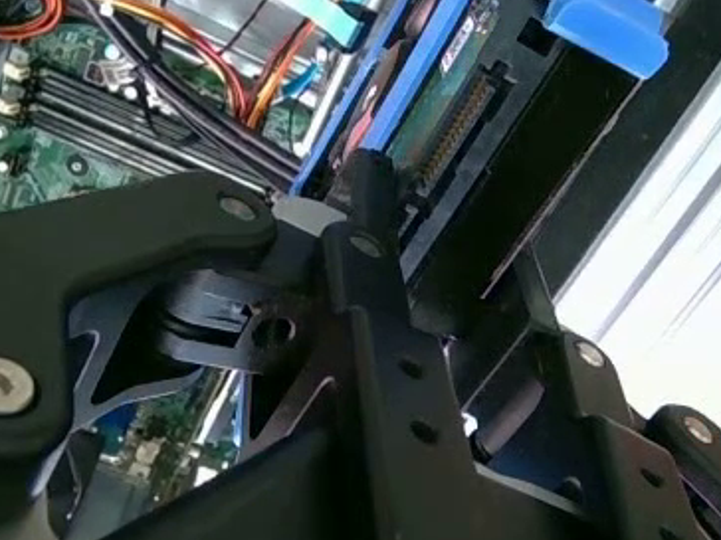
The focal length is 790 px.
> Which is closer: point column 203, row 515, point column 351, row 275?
point column 203, row 515
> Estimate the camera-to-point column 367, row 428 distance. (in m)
0.08 metres
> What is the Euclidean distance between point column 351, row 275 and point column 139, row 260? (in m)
0.03 metres
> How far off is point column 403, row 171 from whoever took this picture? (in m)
0.15 metres
